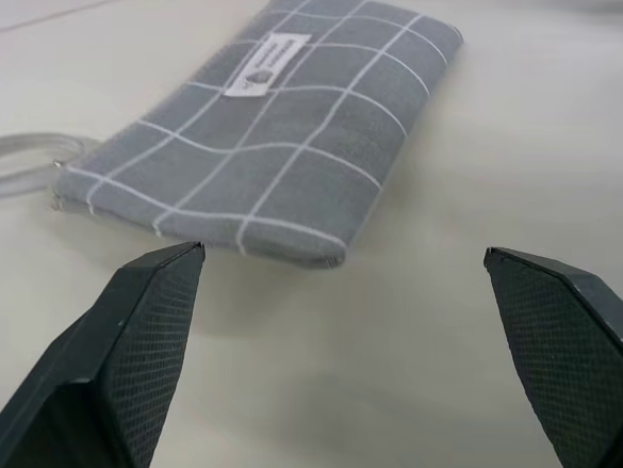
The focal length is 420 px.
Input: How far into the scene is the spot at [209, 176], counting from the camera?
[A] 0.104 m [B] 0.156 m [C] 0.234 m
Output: B
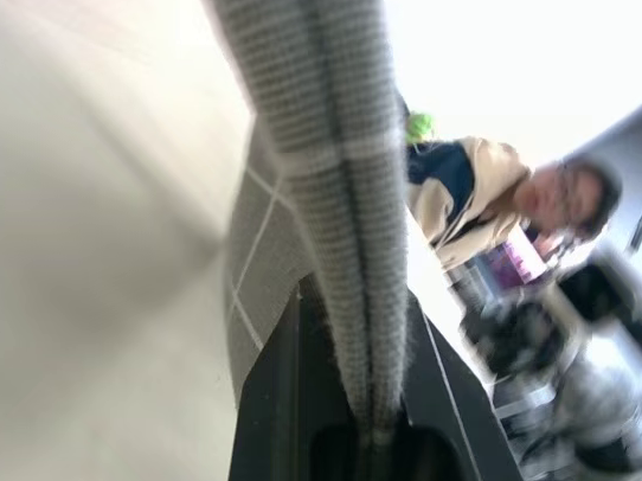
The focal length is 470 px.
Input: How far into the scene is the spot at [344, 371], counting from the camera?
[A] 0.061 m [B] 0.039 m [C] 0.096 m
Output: A
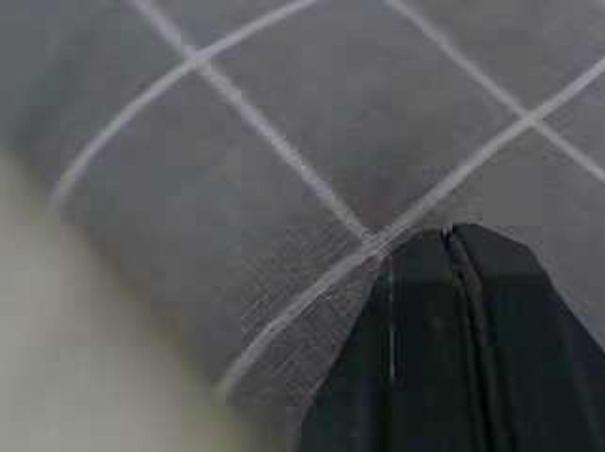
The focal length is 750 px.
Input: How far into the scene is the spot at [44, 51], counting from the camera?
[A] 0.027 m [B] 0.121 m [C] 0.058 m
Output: B
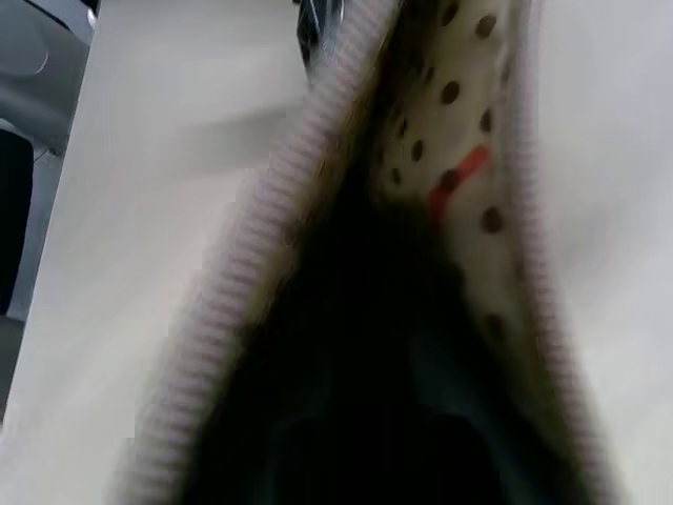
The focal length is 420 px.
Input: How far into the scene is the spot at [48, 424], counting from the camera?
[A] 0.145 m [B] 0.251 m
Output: A
